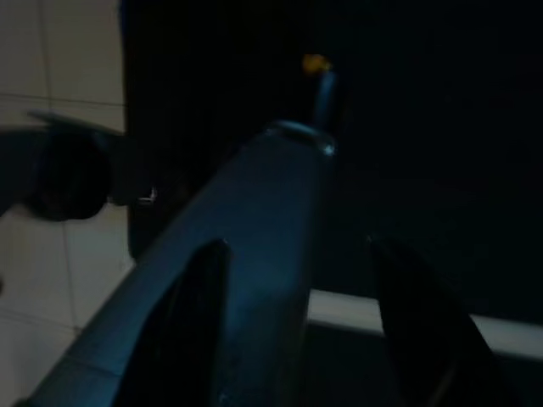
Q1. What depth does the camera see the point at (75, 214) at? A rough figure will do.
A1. about 13 in

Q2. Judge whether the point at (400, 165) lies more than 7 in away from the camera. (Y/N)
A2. Y

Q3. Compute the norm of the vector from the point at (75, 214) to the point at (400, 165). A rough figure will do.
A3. about 14 in

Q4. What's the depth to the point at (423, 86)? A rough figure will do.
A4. about 15 in

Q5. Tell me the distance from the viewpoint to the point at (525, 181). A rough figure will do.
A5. about 15 in

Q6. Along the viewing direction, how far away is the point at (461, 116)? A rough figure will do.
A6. about 15 in

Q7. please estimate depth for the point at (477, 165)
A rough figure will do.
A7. about 15 in

